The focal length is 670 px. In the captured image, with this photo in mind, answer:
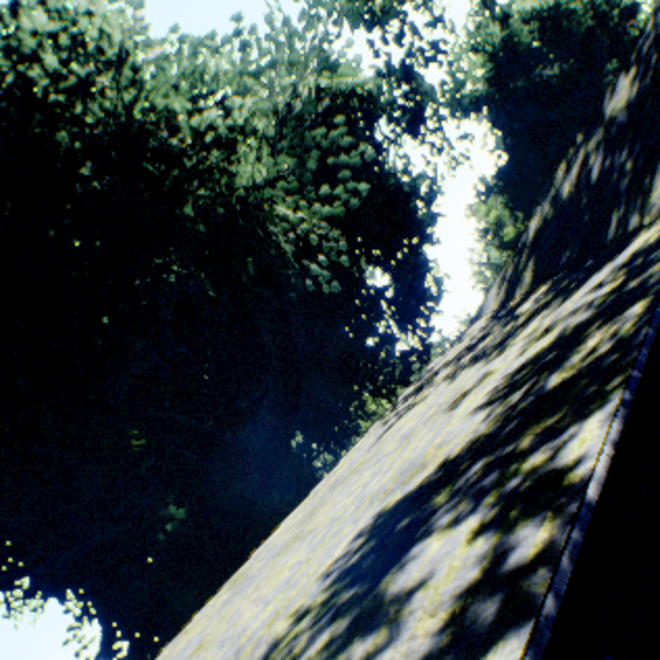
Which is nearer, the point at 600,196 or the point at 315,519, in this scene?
the point at 315,519

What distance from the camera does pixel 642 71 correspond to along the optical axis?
40.2ft

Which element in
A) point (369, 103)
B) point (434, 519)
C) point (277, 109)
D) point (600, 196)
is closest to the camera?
point (434, 519)

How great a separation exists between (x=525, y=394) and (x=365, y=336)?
633 inches

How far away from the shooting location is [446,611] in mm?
3163

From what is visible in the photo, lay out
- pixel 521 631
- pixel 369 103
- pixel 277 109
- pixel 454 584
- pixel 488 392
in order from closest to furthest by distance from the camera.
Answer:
pixel 521 631 < pixel 454 584 < pixel 488 392 < pixel 277 109 < pixel 369 103

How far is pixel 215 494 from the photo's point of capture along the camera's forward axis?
893 inches

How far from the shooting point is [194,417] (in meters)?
23.5

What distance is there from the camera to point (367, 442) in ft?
38.0

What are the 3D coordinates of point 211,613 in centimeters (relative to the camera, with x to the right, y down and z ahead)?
(-151, 365, 818)

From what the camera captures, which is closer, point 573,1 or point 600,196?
point 600,196

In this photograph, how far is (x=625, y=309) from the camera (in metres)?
5.98

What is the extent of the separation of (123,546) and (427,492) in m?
17.0

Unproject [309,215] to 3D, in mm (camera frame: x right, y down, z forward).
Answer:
(-492, -2716, 16870)

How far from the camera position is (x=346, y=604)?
14.5ft

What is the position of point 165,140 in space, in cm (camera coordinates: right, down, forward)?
(-367, -414, 1558)

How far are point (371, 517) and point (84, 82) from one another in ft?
42.5

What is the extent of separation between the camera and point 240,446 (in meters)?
21.6

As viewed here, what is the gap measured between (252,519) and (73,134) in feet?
40.5

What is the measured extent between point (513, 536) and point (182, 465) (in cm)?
2071

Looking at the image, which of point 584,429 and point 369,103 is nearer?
point 584,429

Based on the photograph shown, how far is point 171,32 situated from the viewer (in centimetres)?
1686

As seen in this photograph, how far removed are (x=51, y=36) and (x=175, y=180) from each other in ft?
12.5
